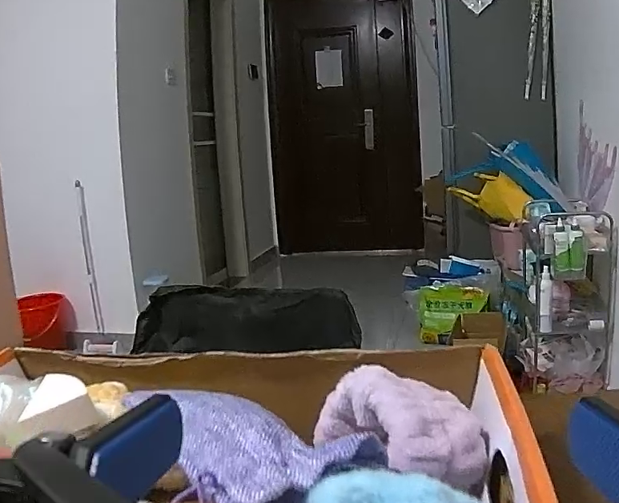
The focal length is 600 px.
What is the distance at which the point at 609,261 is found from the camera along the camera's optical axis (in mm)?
1672

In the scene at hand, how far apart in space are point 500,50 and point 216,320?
2076 millimetres

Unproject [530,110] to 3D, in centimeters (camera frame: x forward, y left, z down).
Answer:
(263.9, -103.6, -67.4)

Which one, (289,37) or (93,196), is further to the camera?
(289,37)

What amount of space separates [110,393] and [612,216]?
1748 millimetres

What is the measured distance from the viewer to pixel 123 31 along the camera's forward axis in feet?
8.553

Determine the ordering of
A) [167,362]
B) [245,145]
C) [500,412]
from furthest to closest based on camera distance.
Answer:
1. [245,145]
2. [167,362]
3. [500,412]

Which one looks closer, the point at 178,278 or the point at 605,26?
the point at 605,26

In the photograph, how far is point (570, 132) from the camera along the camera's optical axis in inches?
90.13

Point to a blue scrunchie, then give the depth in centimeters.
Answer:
(396, 500), 19.7 centimeters

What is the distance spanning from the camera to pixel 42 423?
0.933 ft

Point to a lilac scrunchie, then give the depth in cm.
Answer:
(399, 416), 26.5 cm

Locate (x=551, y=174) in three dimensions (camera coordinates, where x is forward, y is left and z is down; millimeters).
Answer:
(2652, -1139, -372)

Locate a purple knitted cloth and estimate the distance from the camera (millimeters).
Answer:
[247,444], 234 millimeters

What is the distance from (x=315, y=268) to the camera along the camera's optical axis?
14.276 ft

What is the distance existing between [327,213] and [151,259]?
207.9cm

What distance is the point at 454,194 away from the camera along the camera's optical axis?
104.02 inches

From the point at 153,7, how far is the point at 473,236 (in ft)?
6.606

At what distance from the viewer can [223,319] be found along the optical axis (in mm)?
1214

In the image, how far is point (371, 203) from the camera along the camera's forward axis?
15.393 feet
